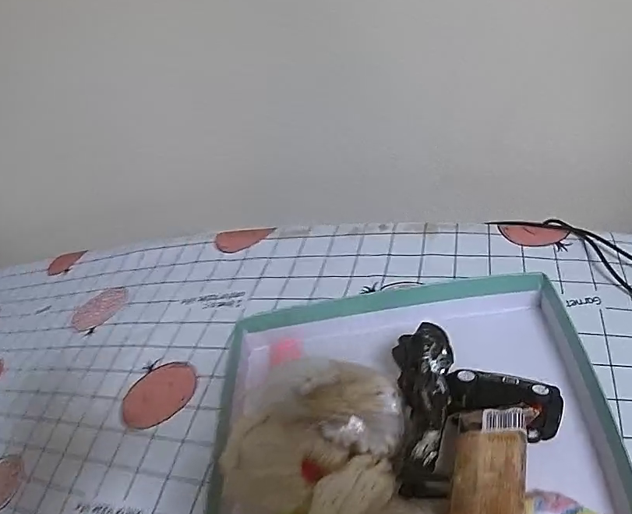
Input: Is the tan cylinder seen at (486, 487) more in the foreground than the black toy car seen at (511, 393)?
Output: yes
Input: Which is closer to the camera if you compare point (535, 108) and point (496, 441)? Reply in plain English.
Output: Point (496, 441), I think.
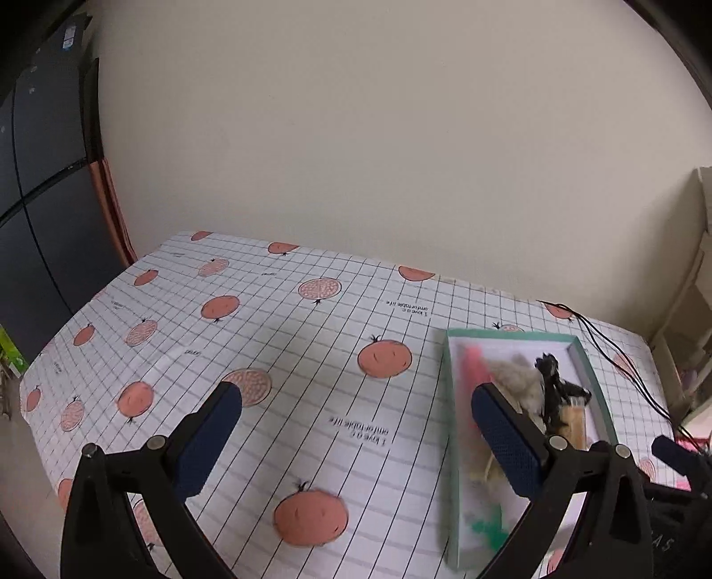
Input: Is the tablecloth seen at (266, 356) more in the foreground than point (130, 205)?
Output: yes
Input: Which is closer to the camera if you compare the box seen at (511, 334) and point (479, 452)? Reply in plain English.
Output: Point (479, 452), I think.
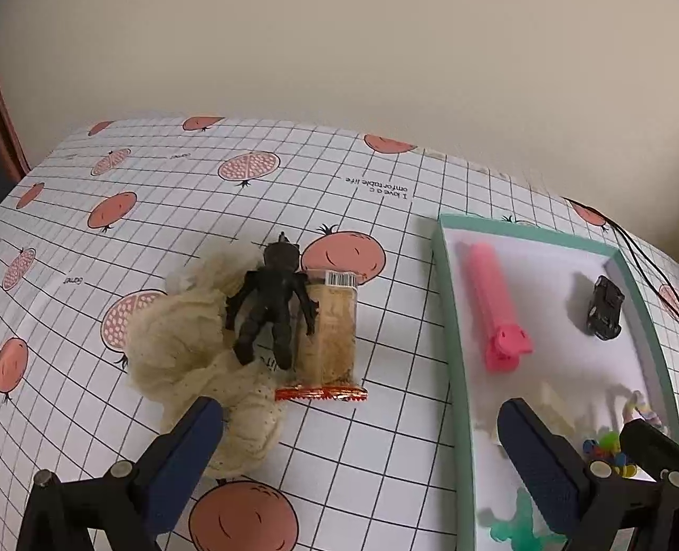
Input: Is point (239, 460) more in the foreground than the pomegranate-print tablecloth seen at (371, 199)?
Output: yes
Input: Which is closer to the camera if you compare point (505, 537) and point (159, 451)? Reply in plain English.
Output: Point (159, 451), I think.
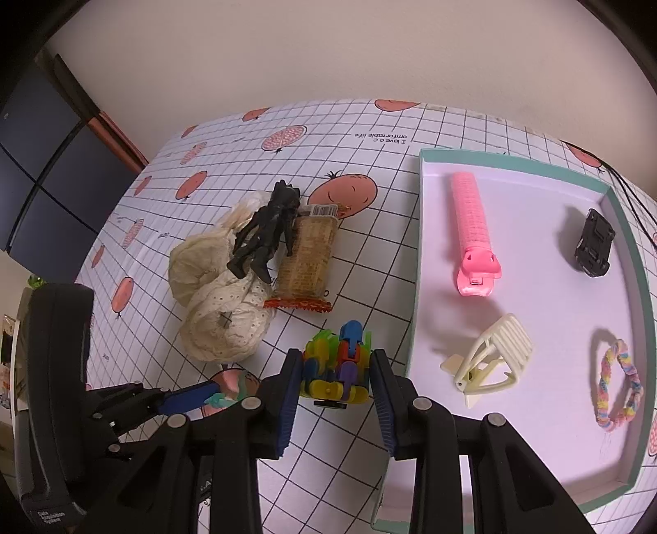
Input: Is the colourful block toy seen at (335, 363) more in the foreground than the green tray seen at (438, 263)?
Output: yes
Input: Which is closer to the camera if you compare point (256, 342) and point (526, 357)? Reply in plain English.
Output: Point (526, 357), I think.
